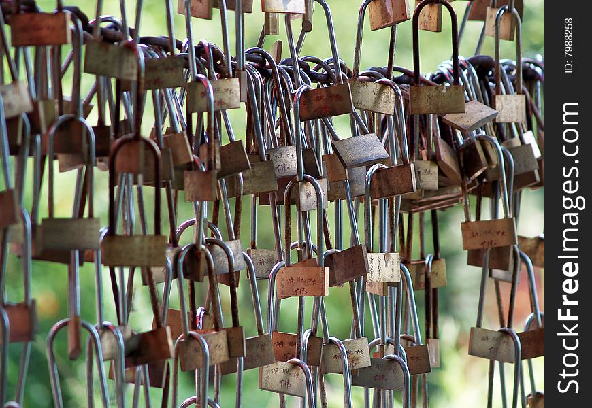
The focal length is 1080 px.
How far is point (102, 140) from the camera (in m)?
0.814
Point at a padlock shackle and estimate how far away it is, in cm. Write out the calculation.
Pixel: (87, 165)
Edge pixels: (69, 113), (75, 215)
Size in pixels = sqrt((75 - 69)^2 + (215 - 113)^2) = 102 px
True size: about 7.3 cm
Depth = focal length * true size / size in pixels = 1080 * 7.3 / 102 = 77.3 cm
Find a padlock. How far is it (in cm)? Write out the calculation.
Pixel: (71, 226)
Edge pixels: (69, 249), (73, 115)
Size in pixels = sqrt((73 - 69)^2 + (249 - 115)^2) = 134 px
True size: about 9.5 cm
Depth = focal length * true size / size in pixels = 1080 * 9.5 / 134 = 76.6 cm
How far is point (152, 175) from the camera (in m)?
0.787
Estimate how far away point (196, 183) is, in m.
0.833
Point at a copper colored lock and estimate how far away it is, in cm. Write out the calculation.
Pixel: (135, 250)
Edge pixels: (103, 251), (166, 249)
Size in pixels = sqrt((166 - 103)^2 + (251 - 249)^2) = 63 px
True size: about 4.6 cm
Depth = focal length * true size / size in pixels = 1080 * 4.6 / 63 = 78.9 cm
